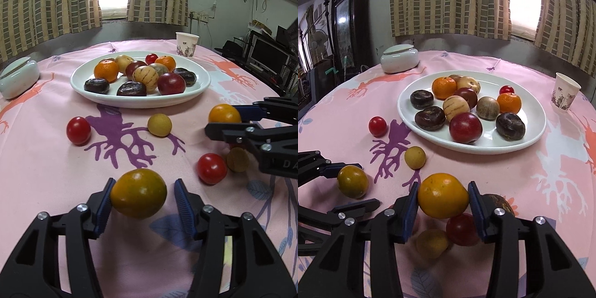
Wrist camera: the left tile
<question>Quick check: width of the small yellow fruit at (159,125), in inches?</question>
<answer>1.1</answer>
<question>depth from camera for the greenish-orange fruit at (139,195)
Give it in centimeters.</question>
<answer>8.8</answer>
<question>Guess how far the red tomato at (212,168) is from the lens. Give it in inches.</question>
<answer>4.5</answer>
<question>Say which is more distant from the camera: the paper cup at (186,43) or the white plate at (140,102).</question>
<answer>paper cup</answer>
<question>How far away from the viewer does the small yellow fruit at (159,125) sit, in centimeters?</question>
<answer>14.8</answer>
